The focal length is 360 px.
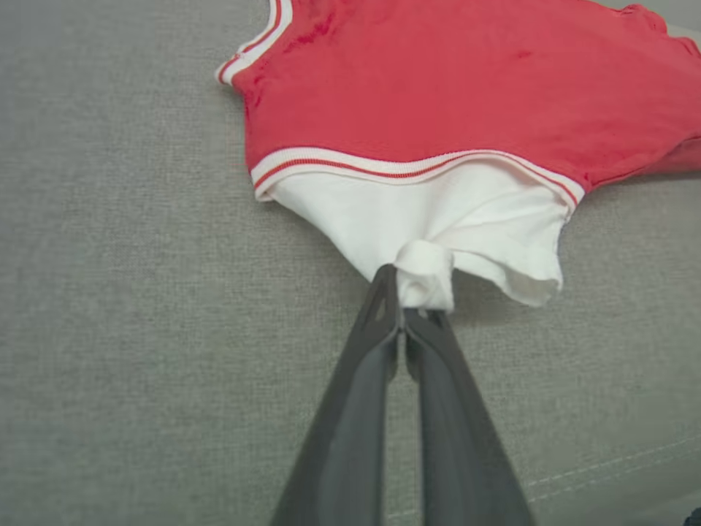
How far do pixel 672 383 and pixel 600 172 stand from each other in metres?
0.116

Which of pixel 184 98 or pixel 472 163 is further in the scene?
pixel 184 98

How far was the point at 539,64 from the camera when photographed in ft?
0.840

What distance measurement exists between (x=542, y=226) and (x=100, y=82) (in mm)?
238

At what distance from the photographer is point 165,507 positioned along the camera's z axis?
0.124 m

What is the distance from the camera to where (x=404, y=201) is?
6.33 inches

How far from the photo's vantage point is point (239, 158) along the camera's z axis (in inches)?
7.08

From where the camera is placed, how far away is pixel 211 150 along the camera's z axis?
0.180 m

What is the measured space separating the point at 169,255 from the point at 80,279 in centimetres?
3.3

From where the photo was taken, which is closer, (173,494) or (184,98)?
(173,494)

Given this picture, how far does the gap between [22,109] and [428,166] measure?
205mm

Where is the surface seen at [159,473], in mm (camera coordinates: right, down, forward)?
(-64, 71, 127)

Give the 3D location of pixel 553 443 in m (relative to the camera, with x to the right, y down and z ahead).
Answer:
(0.086, 0.076, 0.143)

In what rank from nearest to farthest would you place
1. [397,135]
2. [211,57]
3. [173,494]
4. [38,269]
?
[173,494] < [38,269] < [397,135] < [211,57]

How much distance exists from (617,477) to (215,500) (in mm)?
165

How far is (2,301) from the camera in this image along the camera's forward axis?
0.469 ft

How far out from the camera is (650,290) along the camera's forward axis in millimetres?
172

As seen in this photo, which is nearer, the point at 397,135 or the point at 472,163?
the point at 472,163

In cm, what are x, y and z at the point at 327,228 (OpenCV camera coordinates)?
(-0.9, -1.5, 15.0)

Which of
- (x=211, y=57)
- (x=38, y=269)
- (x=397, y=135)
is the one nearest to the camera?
(x=38, y=269)

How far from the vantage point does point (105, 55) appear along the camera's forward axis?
20.7 centimetres

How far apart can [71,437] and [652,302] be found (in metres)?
0.260

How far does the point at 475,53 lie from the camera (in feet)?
0.825
